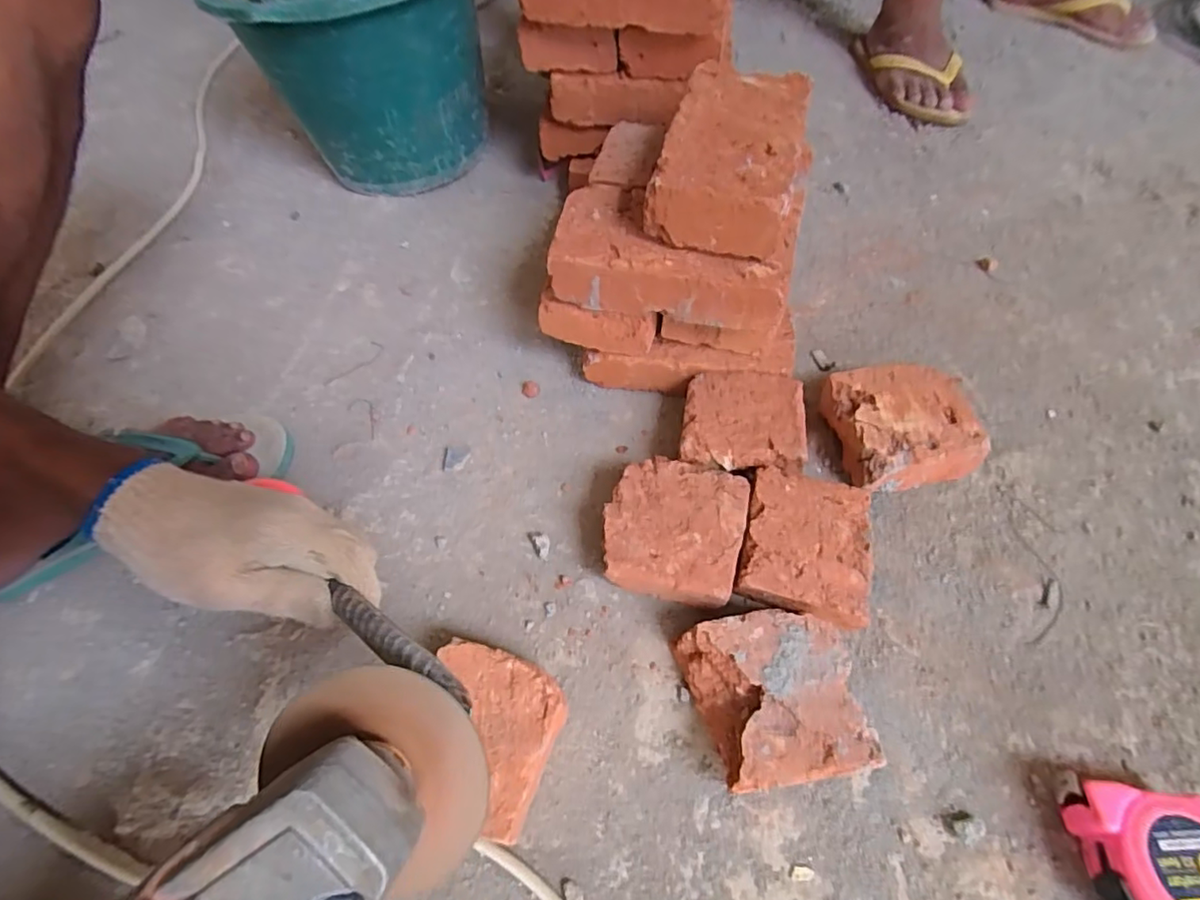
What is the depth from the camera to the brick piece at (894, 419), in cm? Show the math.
Edge pixels: (828, 424), (982, 424)
True size across the view ≈ 13.6 cm
Size in pixels = 982 - 828 = 154 px
Focal length ≈ 580 px
Depth = focal length * true size / size in pixels = 580 * 13.6 / 154 = 51.2 cm
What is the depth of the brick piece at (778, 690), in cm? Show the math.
Edge pixels: (748, 612), (806, 783)
True size across the view ≈ 12.6 cm
Size in pixels = sqrt((806 - 748)^2 + (783 - 612)^2) = 181 px
Depth = focal length * true size / size in pixels = 580 * 12.6 / 181 = 40.4 cm
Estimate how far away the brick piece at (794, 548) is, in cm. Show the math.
Edge pixels: (757, 470), (863, 627)
True size across the view ≈ 15.0 cm
Size in pixels = sqrt((863 - 757)^2 + (627 - 470)^2) = 189 px
Depth = focal length * true size / size in pixels = 580 * 15.0 / 189 = 46.0 cm
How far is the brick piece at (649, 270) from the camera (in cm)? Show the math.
Edge pixels: (553, 233), (786, 309)
True size across the view ≈ 21.0 cm
Size in pixels = sqrt((786 - 553)^2 + (309 - 233)^2) = 245 px
Depth = focal length * true size / size in pixels = 580 * 21.0 / 245 = 49.7 cm
